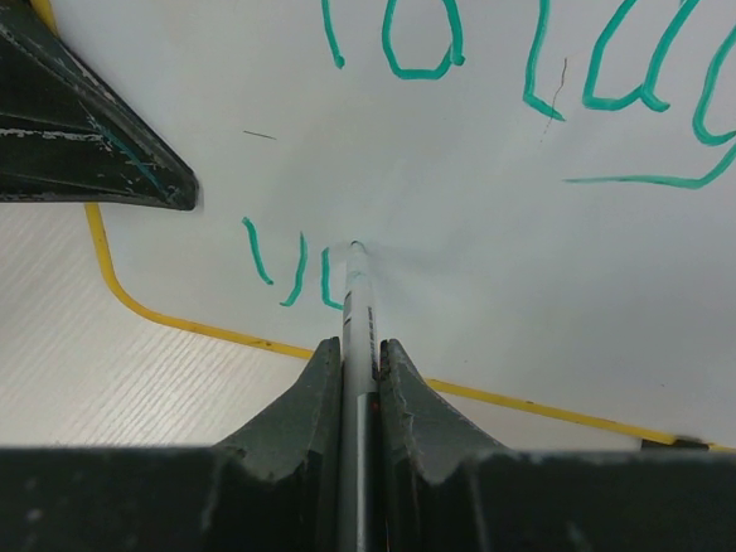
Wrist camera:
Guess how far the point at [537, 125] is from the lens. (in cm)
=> Around 16 centimetres.
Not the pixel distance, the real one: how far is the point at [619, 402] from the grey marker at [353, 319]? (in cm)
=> approx 14 centimetres
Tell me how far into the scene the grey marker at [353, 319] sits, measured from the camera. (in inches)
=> Its depth is about 6 inches.
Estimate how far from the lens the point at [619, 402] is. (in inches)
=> Somewhere near 9 inches.
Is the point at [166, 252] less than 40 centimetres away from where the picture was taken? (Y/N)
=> Y
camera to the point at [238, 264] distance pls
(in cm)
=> Somewhere near 22 centimetres.
